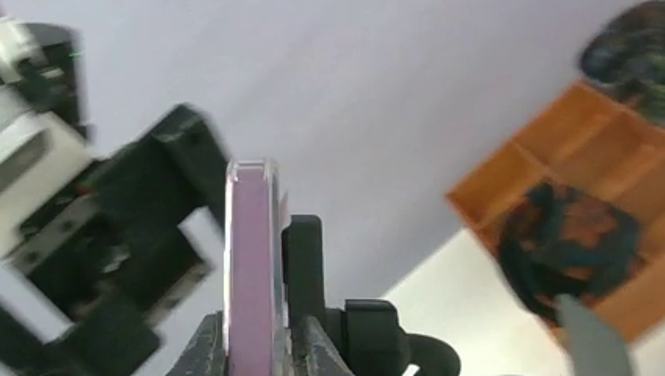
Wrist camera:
Q1. Please tell me the depth of point <657, 309> as seen from the camera. Answer in centimetres.
A1. Approximately 51.2 centimetres.

Q2. How far would I have to move to get from point <312, 180> to point <258, 206> in a straight line? Answer in centimetres.
A2. It's about 63.0 centimetres.

Q3. Quick one: depth of point <341, 30>? Answer in centimetres.
A3. About 70.5 centimetres.

Q4. Find the depth of point <258, 206>. Answer in centimetres.
A4. About 13.5 centimetres.

Q5. What's the depth to point <257, 342>? Answer in centimetres.
A5. It's 11.7 centimetres away.

Q6. Looking at this photo, what's the depth of point <312, 180>? Answer in centimetres.
A6. Point <312, 180> sits about 76.4 centimetres away.

